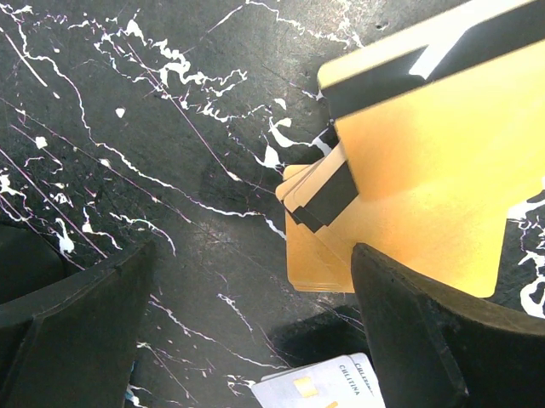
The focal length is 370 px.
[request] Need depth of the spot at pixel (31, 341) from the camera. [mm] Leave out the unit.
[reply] 67
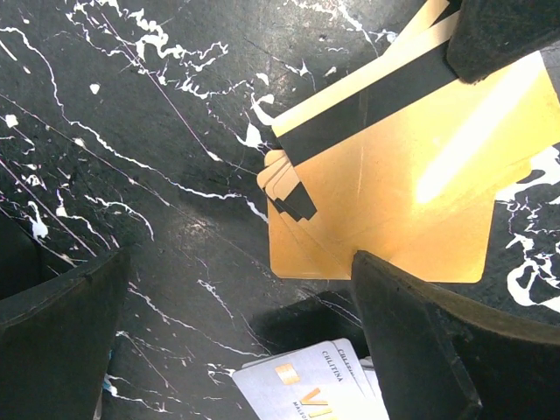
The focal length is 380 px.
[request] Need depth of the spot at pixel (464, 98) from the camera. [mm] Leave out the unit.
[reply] 133
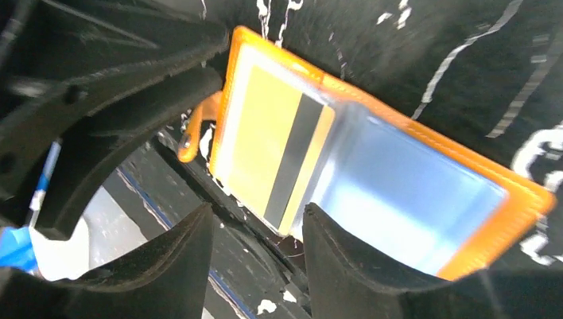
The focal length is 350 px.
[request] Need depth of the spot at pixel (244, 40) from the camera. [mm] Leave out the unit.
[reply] 180
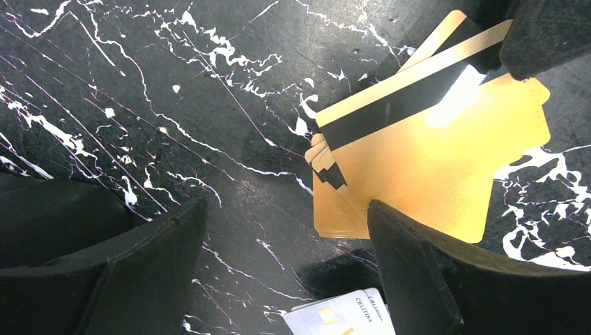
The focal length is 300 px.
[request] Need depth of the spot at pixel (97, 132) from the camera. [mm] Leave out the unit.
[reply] 189
